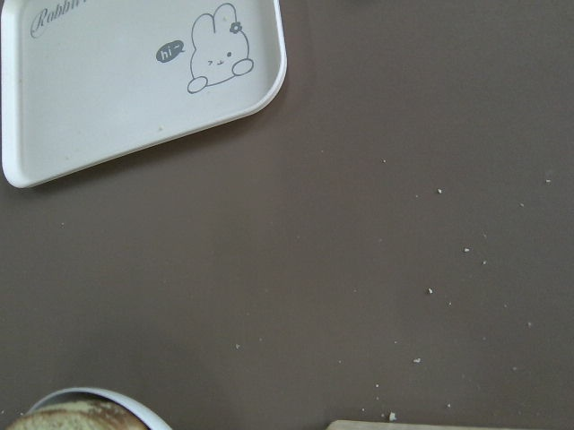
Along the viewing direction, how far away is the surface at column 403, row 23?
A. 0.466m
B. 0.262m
B.

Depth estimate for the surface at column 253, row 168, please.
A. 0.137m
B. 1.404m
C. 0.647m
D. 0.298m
D.

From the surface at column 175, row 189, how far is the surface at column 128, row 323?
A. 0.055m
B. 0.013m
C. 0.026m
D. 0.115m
D.

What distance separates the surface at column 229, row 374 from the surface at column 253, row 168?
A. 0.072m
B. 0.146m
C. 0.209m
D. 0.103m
B.

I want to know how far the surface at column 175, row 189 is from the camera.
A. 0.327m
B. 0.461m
A.

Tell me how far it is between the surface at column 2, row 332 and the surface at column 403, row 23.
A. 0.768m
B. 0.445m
B.

